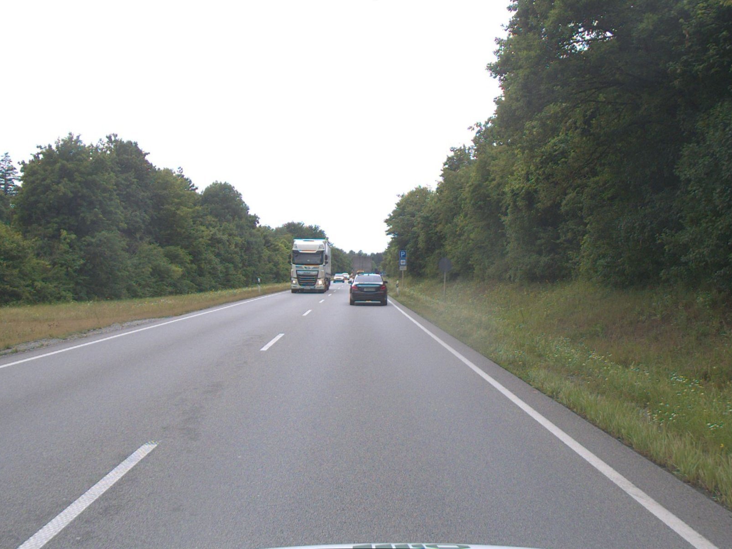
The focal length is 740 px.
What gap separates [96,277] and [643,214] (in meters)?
41.0

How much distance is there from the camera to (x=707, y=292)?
1533 centimetres

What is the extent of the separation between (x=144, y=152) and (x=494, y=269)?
154 ft

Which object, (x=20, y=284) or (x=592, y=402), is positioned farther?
(x=20, y=284)

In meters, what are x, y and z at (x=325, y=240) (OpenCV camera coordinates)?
(-3.27, -2.60, 60.33)

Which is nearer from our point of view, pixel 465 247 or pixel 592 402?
pixel 592 402

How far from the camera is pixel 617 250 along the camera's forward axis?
67.3ft

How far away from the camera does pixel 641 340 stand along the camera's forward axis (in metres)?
15.3

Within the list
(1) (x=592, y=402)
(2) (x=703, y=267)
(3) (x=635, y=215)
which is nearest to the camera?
(1) (x=592, y=402)

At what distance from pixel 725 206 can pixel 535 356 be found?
4.27 metres

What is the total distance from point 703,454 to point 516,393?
384 centimetres

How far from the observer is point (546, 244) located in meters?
27.6

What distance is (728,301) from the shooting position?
577 inches

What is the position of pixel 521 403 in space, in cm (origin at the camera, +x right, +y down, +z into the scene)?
(185, 146, 880)

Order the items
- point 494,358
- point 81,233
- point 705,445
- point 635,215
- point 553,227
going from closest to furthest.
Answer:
1. point 705,445
2. point 494,358
3. point 635,215
4. point 553,227
5. point 81,233

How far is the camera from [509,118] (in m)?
18.5

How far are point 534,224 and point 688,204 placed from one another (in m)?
13.3

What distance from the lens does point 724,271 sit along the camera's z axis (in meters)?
14.3

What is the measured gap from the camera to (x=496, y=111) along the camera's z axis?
766 inches

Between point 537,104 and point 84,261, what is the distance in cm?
3648

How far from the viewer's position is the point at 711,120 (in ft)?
44.6

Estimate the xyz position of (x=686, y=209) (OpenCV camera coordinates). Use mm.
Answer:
(7007, -1351, 16103)

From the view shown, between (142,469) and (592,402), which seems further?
(592,402)
